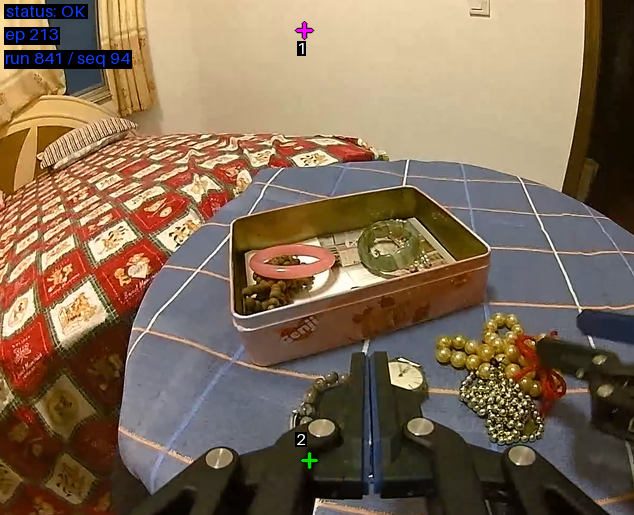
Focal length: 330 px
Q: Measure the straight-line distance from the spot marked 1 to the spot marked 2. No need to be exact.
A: 1937mm
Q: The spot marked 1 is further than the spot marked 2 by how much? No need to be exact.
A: 1433mm
